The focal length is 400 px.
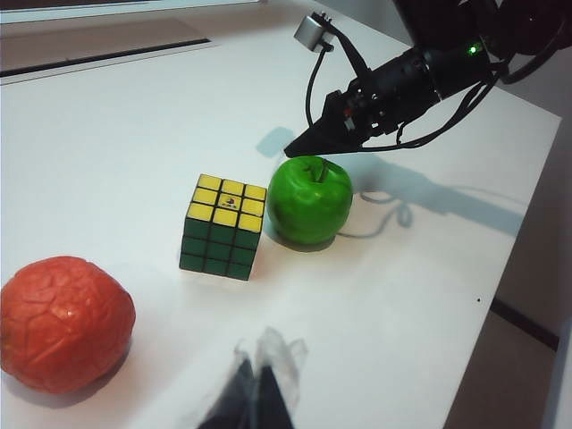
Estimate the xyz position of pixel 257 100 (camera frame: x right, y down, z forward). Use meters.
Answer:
(-0.052, -0.167, 0.588)

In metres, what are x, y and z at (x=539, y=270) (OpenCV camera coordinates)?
(0.742, 0.165, 1.232)

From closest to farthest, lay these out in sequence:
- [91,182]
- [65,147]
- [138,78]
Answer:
[91,182]
[65,147]
[138,78]

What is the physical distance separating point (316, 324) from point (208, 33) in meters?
0.601

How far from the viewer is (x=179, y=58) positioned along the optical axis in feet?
2.029

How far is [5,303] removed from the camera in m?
0.208

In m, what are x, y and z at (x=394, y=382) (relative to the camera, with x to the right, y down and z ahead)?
(0.075, 0.124, 0.304)

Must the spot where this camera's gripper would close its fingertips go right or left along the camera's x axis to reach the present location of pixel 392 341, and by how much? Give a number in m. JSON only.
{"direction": "right", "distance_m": 0.090}

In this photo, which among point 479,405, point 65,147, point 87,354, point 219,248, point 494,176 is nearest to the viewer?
point 87,354

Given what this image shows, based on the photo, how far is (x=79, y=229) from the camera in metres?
0.333

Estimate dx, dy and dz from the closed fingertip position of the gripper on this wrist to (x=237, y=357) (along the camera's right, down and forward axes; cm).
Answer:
(-3.0, 6.2, 19.1)

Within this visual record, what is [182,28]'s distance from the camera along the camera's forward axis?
712 mm

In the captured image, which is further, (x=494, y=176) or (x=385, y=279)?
(x=494, y=176)

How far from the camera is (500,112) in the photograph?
0.830 metres

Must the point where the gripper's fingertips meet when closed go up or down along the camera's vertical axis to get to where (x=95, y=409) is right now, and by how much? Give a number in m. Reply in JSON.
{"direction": "down", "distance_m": 0.076}

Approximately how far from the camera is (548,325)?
1327 mm

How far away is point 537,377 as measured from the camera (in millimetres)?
1263

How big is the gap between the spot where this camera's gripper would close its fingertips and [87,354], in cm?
15.8

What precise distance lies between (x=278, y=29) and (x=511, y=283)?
1.049 metres

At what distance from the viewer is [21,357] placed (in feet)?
0.658

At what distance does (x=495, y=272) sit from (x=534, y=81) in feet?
2.405

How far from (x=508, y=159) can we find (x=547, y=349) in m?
1.009

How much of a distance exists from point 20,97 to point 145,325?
1.060 ft

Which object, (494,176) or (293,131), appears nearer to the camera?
(293,131)

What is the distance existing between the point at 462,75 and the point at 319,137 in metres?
0.135

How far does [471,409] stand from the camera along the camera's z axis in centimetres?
112.5

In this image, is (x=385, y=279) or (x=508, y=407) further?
(x=508, y=407)
